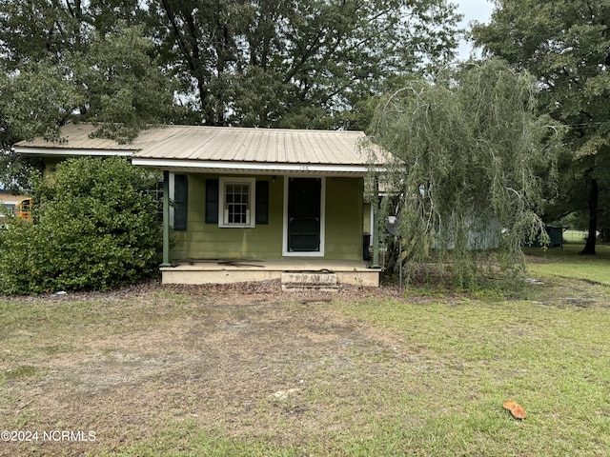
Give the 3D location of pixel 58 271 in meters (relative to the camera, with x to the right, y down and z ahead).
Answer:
(-4.35, 0.77, 6.66)

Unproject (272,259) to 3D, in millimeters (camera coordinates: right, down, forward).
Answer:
(-756, 712, 8664)

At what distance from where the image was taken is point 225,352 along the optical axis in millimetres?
4090

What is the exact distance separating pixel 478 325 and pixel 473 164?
8.86 feet

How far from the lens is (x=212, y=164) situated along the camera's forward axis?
6.91 m

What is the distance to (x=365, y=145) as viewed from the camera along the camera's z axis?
22.2 feet

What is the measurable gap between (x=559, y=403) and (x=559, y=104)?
13754 millimetres

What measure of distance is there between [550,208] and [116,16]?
812 inches

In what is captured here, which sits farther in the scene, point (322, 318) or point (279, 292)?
point (279, 292)

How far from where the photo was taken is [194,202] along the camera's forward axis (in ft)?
28.2

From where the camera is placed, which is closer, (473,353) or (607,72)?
(473,353)

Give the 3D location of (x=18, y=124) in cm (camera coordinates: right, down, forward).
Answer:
(-570, -208, 750)

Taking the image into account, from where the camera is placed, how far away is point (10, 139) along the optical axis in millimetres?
8656

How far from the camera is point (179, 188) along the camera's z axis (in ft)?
27.5

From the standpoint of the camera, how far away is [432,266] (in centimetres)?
759

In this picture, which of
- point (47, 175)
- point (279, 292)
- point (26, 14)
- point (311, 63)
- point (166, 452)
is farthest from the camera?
point (311, 63)

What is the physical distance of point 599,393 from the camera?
3145 mm

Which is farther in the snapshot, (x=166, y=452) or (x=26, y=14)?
(x=26, y=14)

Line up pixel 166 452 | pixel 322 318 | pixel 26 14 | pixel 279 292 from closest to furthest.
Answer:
1. pixel 166 452
2. pixel 322 318
3. pixel 279 292
4. pixel 26 14

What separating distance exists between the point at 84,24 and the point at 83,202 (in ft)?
37.0

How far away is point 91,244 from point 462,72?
720 cm

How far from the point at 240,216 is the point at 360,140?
3.31 metres

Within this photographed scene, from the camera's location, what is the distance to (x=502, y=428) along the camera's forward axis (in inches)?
104
